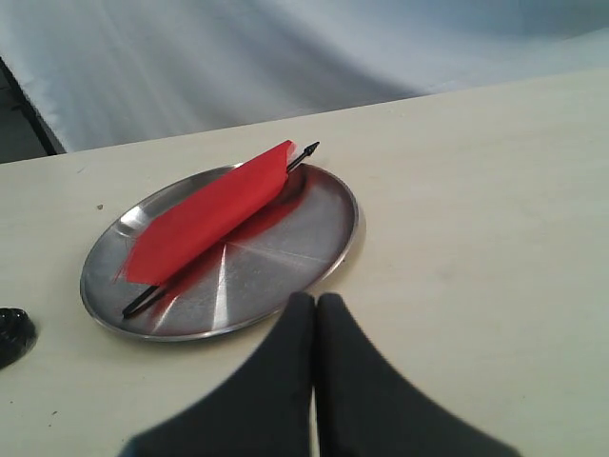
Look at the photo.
Input: Tell me the distance from the viewpoint to the tray at (284, 250). Give it in cm.
Output: 42.9
Input: What's the z-distance of the surface at (215, 113) from the camera in cm?
Output: 107.9
Input: I want to know how far the surface at (268, 256) is from the camera. Give it in cm.
Output: 42.7
Input: What is the distance between the camera and the surface at (547, 93) in cm?
Output: 60.1
Input: Looking from the camera, how much further away is the surface at (600, 31) than the surface at (71, 209) in cm?
Output: 44.1
